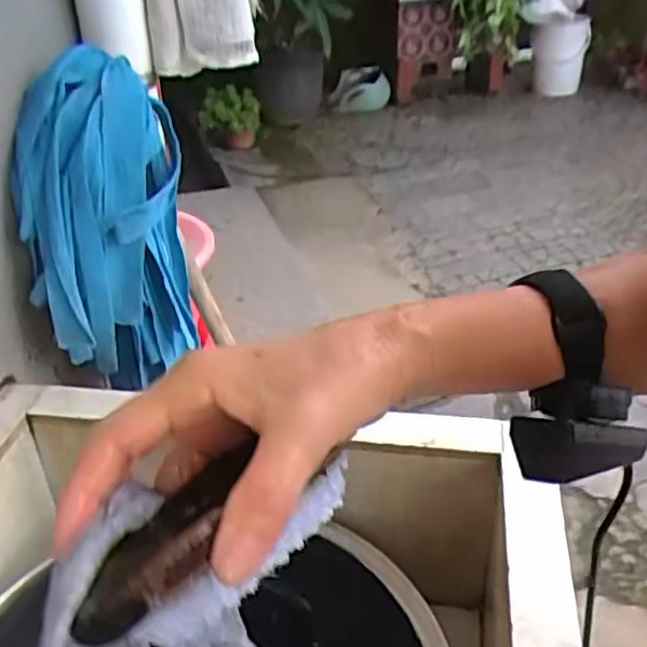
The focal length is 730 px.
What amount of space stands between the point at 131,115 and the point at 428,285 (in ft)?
5.67

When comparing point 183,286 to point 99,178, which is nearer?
point 99,178

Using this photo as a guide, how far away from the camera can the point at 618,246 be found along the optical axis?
101.35 inches

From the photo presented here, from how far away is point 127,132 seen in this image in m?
0.68

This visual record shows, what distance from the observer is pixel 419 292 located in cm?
243.7

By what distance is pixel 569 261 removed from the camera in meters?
2.56

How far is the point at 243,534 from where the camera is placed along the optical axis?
0.23 m

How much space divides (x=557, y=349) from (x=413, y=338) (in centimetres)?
7.7

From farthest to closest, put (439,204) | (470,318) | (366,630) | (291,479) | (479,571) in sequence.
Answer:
(439,204) → (479,571) → (366,630) → (470,318) → (291,479)

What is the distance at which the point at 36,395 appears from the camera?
28.21 inches

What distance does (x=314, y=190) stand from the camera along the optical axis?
2739 millimetres

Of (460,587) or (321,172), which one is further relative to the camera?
(321,172)

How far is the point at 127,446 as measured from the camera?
0.899ft

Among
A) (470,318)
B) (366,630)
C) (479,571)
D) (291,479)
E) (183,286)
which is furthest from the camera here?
(183,286)

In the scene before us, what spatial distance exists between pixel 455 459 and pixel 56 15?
588mm

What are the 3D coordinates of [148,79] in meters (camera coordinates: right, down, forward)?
(-0.190, -0.265, 0.802)

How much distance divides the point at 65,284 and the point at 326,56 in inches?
91.42

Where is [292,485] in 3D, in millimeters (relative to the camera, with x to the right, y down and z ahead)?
(-10, 54, 244)

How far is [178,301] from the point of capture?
80.6cm

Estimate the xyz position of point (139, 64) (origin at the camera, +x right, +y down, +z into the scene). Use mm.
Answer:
(-200, -282, 804)

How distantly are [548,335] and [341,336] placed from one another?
101mm

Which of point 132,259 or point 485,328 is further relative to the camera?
point 132,259

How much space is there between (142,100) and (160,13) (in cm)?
12.8
